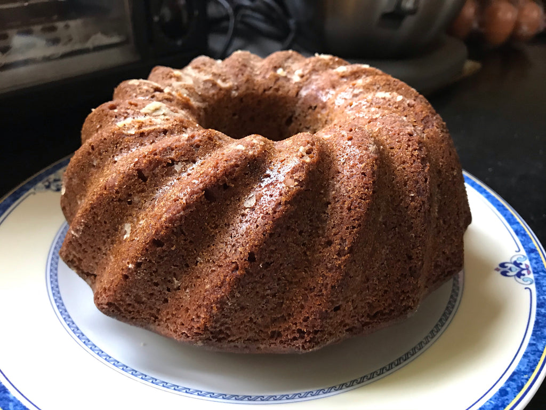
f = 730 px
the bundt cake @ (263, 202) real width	0.205 meters
